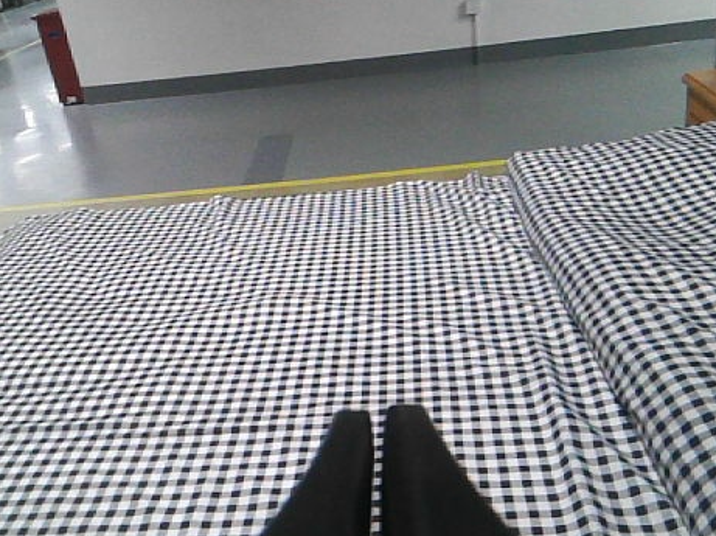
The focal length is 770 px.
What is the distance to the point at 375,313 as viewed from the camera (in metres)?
1.06

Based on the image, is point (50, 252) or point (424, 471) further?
point (50, 252)

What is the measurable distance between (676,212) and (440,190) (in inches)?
18.75

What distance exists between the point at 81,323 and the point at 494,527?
114.7 cm

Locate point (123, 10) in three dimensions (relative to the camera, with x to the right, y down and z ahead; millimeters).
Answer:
(-1357, -1495, 4548)

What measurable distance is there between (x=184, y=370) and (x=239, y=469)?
0.745 feet

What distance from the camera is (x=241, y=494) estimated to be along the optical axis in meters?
0.77

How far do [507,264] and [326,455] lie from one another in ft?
3.52

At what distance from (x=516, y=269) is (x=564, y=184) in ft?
0.71

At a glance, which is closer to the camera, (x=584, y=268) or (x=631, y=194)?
(x=584, y=268)

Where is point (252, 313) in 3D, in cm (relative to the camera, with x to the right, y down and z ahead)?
(-15.1, 6.5, 110.8)

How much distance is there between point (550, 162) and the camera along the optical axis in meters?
1.35

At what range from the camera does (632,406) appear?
2.545 ft

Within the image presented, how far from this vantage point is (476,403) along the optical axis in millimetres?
856

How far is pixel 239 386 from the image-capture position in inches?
37.14

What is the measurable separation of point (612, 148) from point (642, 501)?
0.80 m

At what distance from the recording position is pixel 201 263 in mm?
1290

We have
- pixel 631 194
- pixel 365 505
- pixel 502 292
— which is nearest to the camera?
pixel 365 505

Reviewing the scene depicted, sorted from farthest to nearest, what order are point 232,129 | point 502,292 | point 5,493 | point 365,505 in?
point 232,129 → point 502,292 → point 5,493 → point 365,505

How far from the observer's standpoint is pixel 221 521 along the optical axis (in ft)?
2.43

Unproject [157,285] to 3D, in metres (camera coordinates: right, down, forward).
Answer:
(-0.317, 0.027, 1.234)

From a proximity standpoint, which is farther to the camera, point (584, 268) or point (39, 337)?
point (39, 337)

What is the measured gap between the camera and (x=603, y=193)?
3.958 feet
